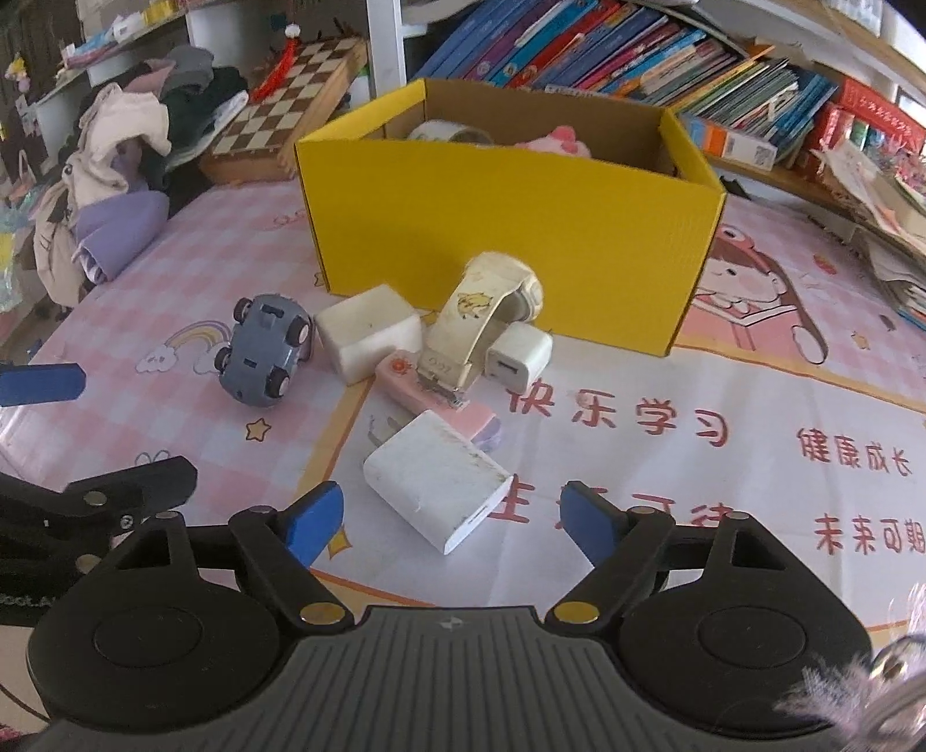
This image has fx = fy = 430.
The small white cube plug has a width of 3.1 cm.
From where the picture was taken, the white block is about 23.4 cm away.
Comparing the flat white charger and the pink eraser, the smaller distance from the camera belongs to the flat white charger.
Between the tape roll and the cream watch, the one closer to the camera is the cream watch.
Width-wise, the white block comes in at 5.6 cm.
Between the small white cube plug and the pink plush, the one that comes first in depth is the small white cube plug.
